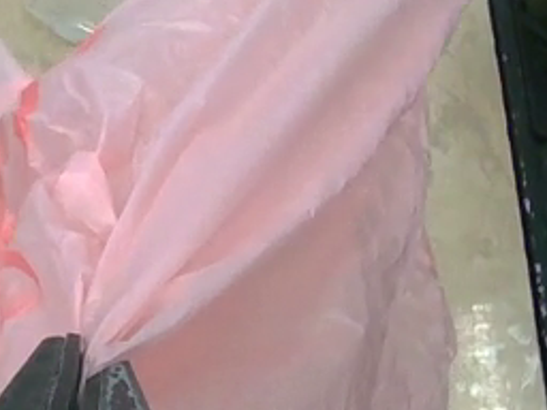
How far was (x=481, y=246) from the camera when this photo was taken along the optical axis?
58.7 cm

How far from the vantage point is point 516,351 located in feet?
1.819

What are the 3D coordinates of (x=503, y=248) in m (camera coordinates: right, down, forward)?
(0.137, 0.027, 0.586)

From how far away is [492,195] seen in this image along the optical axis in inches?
23.78

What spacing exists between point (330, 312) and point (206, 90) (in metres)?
0.051

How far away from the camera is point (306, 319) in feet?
0.607

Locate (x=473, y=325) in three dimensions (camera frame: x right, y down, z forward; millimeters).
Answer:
(114, 71, 561)

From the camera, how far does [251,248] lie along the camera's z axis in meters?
0.165

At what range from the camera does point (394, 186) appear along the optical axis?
20.4 centimetres

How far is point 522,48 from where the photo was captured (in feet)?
2.126

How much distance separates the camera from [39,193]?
0.514ft

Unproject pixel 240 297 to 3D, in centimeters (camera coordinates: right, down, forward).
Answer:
(-0.7, 1.7, 17.2)

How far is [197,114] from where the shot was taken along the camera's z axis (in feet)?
0.566
